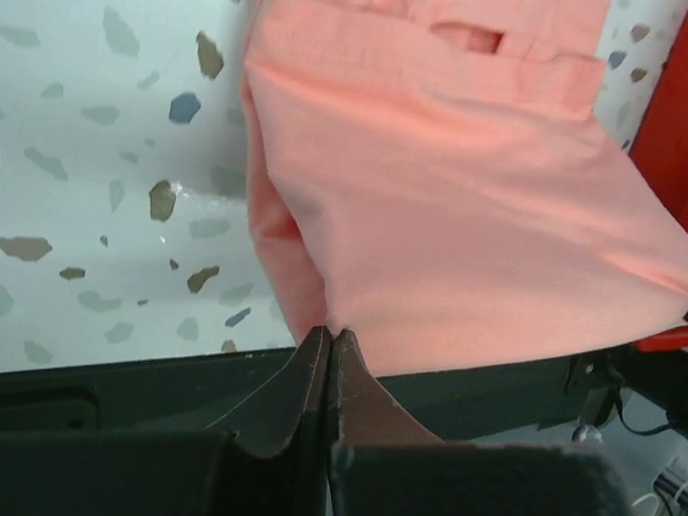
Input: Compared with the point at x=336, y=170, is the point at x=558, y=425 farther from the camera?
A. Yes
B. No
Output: A. Yes
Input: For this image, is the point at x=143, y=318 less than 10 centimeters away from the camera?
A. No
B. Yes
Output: A. No
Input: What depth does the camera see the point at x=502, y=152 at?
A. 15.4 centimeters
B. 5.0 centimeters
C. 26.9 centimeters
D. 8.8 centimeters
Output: C. 26.9 centimeters
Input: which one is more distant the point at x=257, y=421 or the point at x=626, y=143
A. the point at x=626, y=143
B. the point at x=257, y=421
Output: A. the point at x=626, y=143
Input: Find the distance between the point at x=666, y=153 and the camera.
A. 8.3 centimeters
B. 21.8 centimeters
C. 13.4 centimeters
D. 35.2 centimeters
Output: D. 35.2 centimeters
